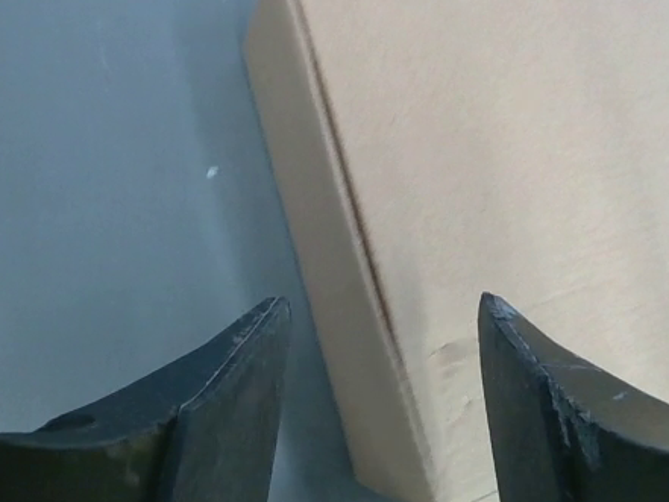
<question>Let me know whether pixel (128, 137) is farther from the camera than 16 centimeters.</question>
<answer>yes</answer>
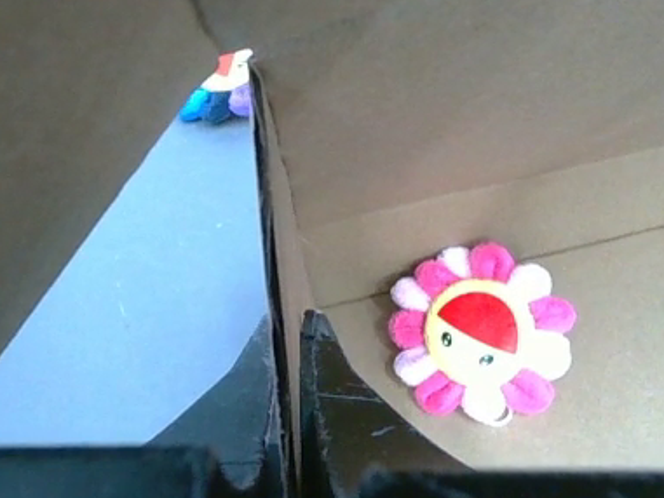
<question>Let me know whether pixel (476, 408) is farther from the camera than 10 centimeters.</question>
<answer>yes</answer>
